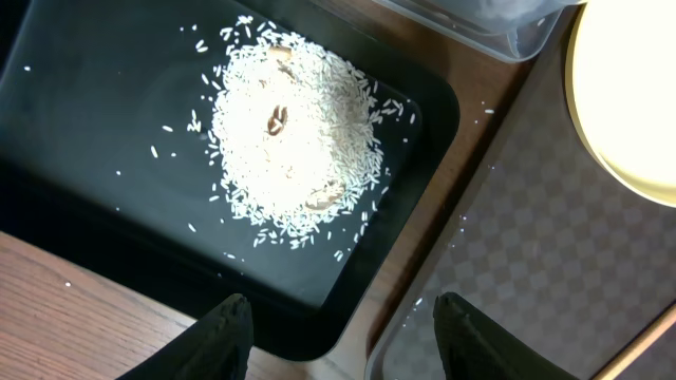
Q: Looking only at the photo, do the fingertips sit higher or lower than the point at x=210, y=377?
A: higher
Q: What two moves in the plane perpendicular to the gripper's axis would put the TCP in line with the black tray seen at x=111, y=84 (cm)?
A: left by 14.4 centimeters / up by 3.8 centimeters
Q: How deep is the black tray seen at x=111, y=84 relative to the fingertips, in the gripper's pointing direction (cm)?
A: 15.1 centimeters
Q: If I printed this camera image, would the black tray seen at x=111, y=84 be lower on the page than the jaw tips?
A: no
